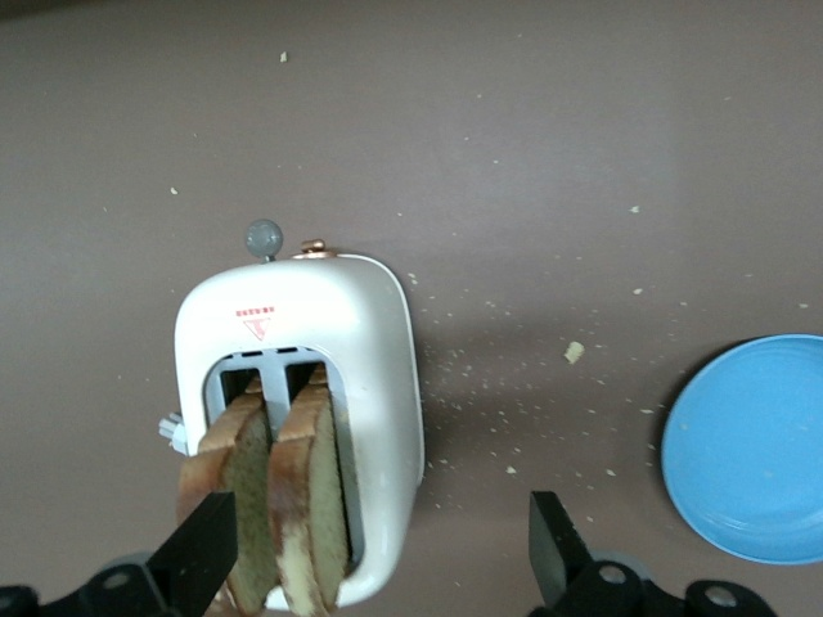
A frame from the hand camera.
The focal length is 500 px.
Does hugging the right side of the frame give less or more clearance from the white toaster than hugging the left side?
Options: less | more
more

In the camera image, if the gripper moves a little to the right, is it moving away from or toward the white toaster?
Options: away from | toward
away from

